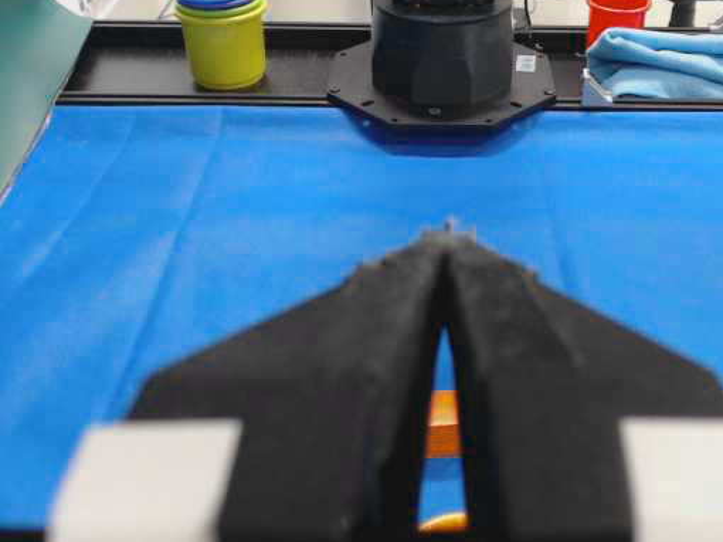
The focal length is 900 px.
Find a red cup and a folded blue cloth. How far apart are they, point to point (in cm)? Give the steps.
Red cup: pixel (620, 10), depth ≈ 93.7 cm
Folded blue cloth: pixel (674, 60), depth ≈ 89.1 cm
Gap across the image ≈ 7.4 cm
Depth gap = 93.7 - 89.1 = 4.6 cm
Straight-line distance = √(gap across the image² + depth gap²) = √(7.4² + 4.6²) = 8.7 cm
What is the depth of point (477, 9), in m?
0.775
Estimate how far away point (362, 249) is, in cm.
65.3
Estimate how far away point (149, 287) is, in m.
0.611
